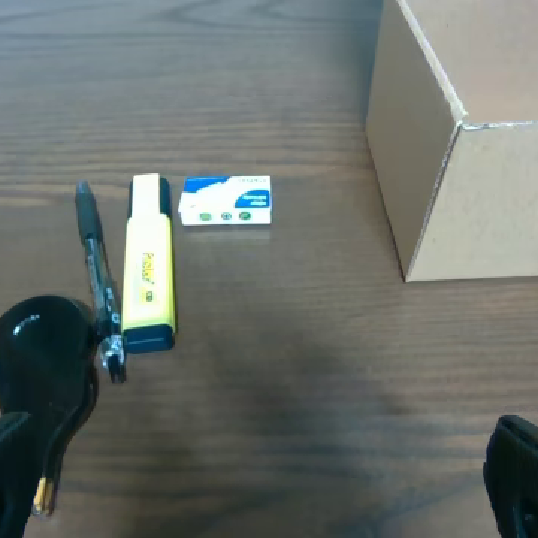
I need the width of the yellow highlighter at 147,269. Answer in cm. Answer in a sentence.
The span of the yellow highlighter at 147,269 from edge to edge is 2.5 cm.
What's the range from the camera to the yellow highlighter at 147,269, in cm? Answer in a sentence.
In camera coordinates, the yellow highlighter at 147,269 has a depth of 24.9 cm.
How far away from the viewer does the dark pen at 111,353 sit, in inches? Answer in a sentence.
The distance from the camera to the dark pen at 111,353 is 8.9 in.
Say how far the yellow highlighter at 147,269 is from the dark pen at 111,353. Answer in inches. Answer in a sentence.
Between the yellow highlighter at 147,269 and the dark pen at 111,353, the distance is 1.9 in.
